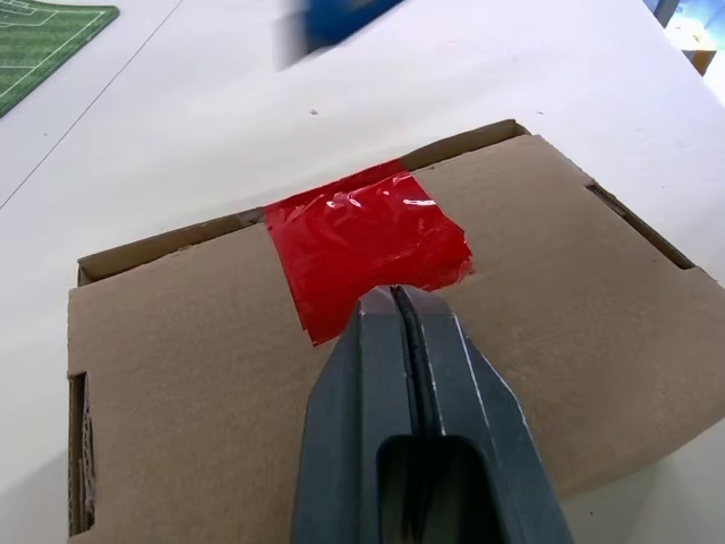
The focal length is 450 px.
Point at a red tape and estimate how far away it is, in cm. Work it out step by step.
Location: (368, 243)
Endpoints: (287, 278), (447, 216)
Size in pixels = √((447 − 287)² + (278 − 216)²) = 172 px
Actual size ≈ 4.7 cm
Depth = focal length × actual size ÷ size in pixels = 450 × 4.7 ÷ 172 = 12.3 cm
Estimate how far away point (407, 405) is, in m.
0.060
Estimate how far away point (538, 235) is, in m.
0.118
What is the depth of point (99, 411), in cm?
9.6
